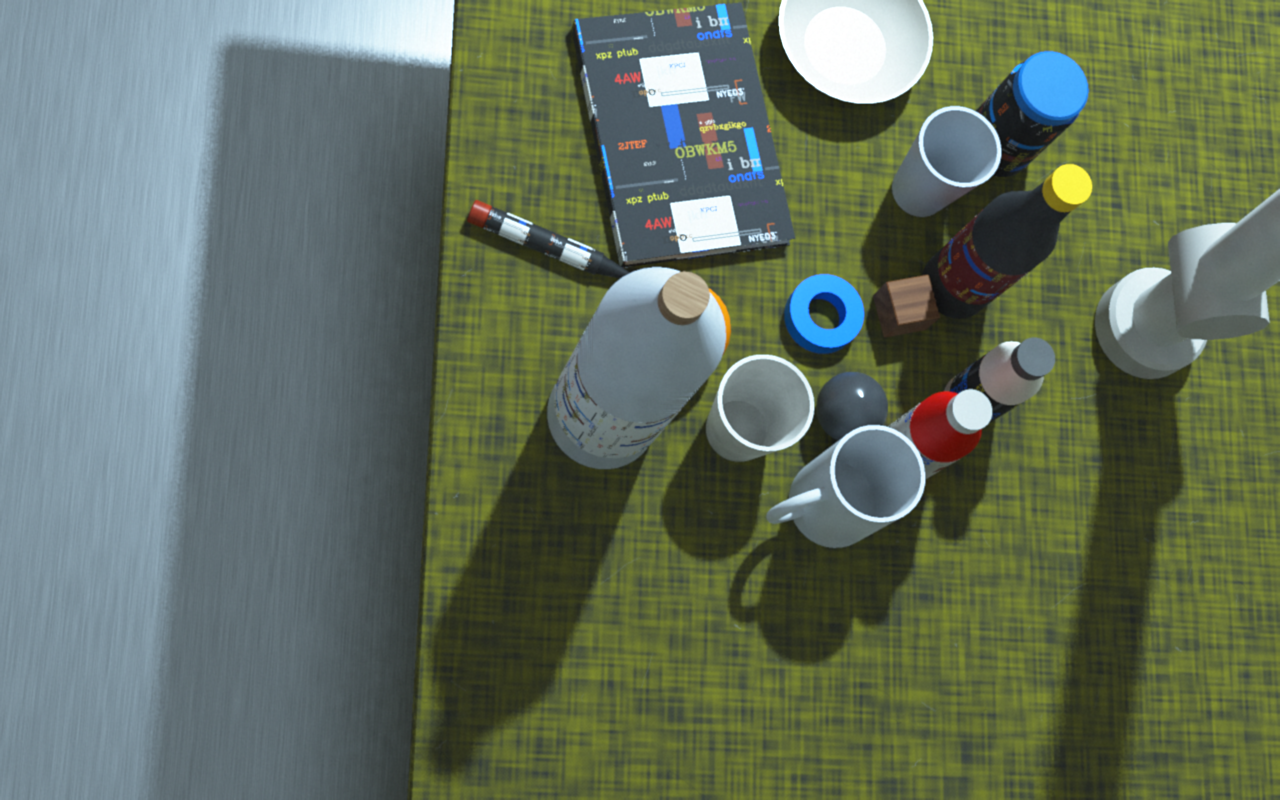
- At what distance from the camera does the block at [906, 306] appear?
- 4.6 feet
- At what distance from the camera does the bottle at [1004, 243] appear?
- 4.3 feet
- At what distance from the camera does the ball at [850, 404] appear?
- 4.5 feet
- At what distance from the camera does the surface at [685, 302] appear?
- 3.6 feet
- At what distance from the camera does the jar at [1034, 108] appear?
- 4.5 feet
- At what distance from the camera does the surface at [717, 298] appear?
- 4.5 feet
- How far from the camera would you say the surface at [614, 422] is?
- 4.0 feet
